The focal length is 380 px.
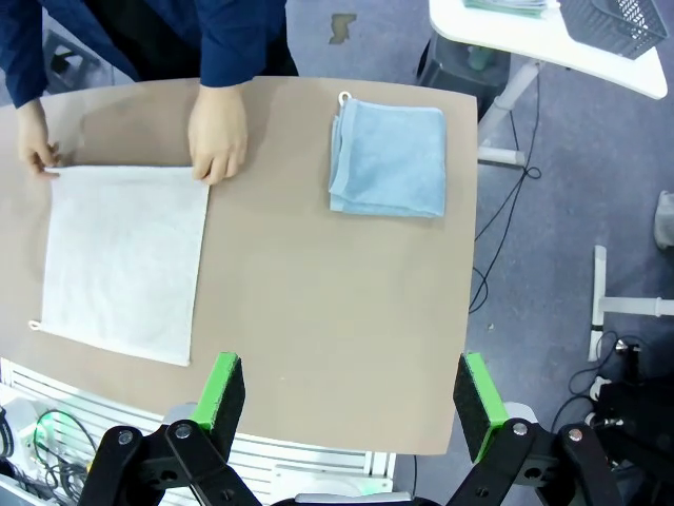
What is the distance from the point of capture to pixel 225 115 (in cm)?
50.5

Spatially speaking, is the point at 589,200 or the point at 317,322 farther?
the point at 589,200

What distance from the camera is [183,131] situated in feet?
1.98

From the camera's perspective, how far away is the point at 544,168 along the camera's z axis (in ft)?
4.79

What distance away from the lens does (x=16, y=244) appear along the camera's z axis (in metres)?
0.60

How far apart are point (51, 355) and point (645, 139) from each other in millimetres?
2460

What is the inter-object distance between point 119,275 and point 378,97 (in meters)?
0.54

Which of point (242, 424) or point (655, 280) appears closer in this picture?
point (242, 424)

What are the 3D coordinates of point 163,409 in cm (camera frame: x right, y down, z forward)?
(-29.8, 25.0, 56.9)

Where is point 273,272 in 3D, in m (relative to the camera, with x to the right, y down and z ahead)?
(-0.101, 0.016, 0.579)

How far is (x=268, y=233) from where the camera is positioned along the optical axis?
58.4 centimetres

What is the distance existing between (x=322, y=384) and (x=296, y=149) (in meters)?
0.37

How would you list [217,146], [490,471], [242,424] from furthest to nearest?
[242,424]
[217,146]
[490,471]

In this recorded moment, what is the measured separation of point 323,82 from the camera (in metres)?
0.60

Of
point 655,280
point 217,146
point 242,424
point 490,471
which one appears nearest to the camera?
point 490,471

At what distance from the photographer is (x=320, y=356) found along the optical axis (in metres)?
0.57

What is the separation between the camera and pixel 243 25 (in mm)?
423

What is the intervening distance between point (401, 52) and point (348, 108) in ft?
3.96

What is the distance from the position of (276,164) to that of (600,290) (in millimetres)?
1477

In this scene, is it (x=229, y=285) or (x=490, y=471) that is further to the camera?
(x=229, y=285)

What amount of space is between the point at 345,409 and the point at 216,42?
1.838ft

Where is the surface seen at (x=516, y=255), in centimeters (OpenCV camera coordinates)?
(72.0, -2.5, 144.2)

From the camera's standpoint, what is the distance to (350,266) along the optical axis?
1.887 feet
